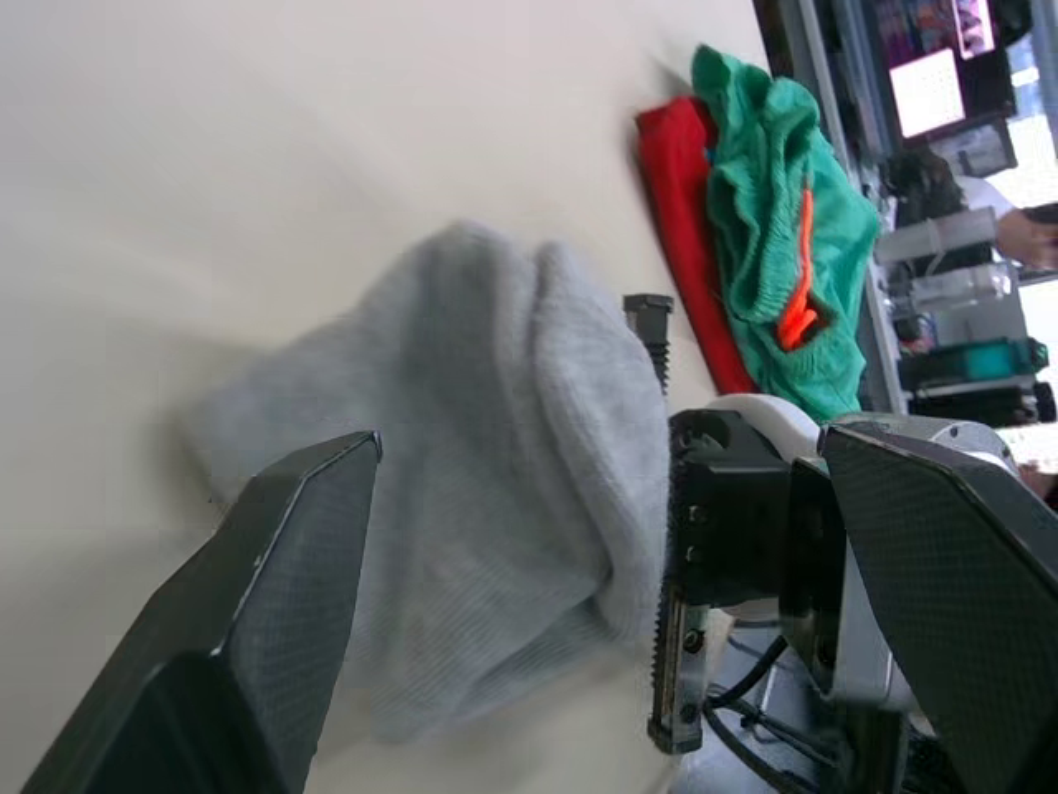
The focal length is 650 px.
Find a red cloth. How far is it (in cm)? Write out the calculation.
Location: (678, 131)
Opposite edges: (671, 101), (714, 382)
Size in the image = sqrt((714 - 671)^2 + (382 - 101)^2) = 284 px
Physical size: about 17.0 cm
Distance = focal length * physical size / size in the image = 650 * 17.0 / 284 = 38.9 cm
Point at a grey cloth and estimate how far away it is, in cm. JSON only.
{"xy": [559, 530], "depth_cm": 11.7}
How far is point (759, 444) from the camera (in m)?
0.187
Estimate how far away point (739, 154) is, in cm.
40.1
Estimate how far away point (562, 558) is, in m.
0.117
